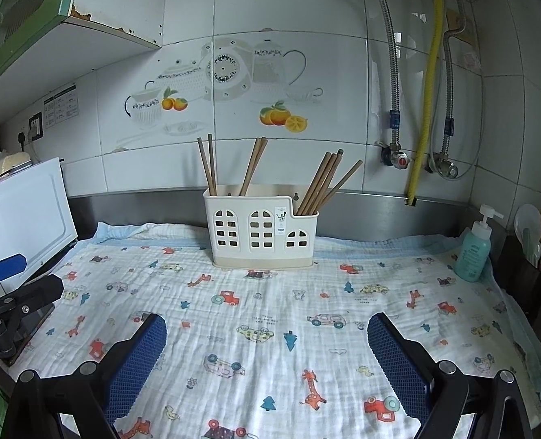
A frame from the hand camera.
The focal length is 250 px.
For this image, is the camera closer to point (423,209) or not, when compared with point (248,60)?
A: No B: Yes
A: No
For my depth test, please say which of point (369,434) and point (151,356) is the farther object.
A: point (151,356) B: point (369,434)
B: point (369,434)
farther from camera: point (423,282) than point (119,131)?
A: No B: Yes
A: No
Tell me how far into the scene point (63,209) sits, measured from the camera.
A: 50.3 centimetres B: 170.4 centimetres C: 92.6 centimetres
A: 50.3 centimetres
